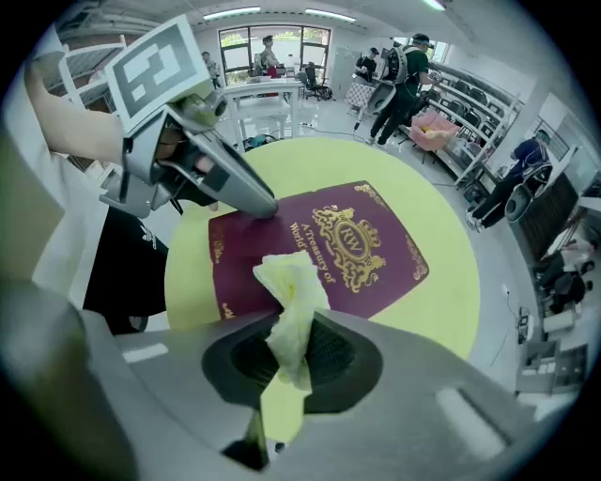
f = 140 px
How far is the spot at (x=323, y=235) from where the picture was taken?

around 0.145 m

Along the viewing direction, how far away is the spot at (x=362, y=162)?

around 0.285 m

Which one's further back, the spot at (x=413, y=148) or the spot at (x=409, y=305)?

the spot at (x=413, y=148)

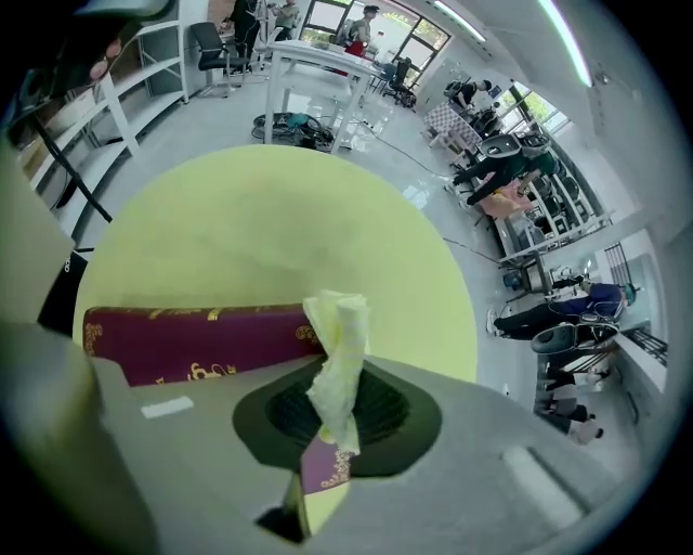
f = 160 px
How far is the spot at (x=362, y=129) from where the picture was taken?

around 1.580 m

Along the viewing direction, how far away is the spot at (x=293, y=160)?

around 0.195 m

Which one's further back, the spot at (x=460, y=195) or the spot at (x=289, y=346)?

the spot at (x=460, y=195)

